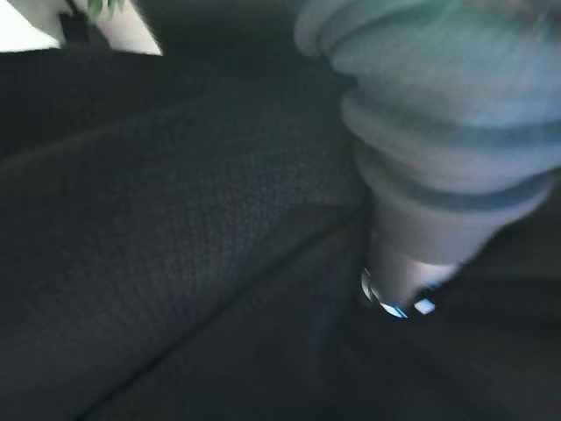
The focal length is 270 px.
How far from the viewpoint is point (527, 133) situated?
2.93 inches

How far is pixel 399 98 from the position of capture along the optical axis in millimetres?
84

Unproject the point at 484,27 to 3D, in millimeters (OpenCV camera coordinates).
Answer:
(66, -66, 89)

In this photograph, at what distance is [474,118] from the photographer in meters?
0.075

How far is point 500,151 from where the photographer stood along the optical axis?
7.7 cm

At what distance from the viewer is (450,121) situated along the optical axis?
77 mm

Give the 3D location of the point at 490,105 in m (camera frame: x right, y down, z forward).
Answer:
(0.056, -0.033, 0.074)

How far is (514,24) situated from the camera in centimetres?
8.7

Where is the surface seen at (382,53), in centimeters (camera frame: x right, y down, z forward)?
(2.7, -4.8, 7.6)

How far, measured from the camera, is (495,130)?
0.245ft

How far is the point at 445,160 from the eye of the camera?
3.18 inches

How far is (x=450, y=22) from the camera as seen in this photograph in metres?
0.092
